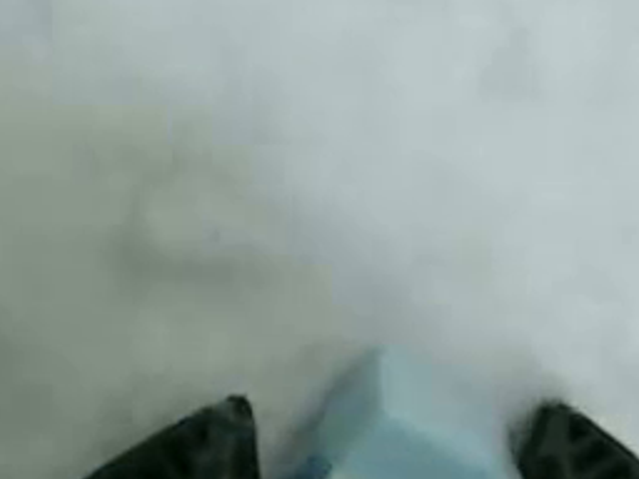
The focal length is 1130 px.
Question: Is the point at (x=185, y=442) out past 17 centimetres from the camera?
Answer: no

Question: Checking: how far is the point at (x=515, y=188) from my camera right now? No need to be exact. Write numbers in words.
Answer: thirteen centimetres

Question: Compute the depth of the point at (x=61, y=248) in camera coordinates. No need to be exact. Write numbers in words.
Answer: fourteen centimetres

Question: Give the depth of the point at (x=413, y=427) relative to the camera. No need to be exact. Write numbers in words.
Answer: thirteen centimetres

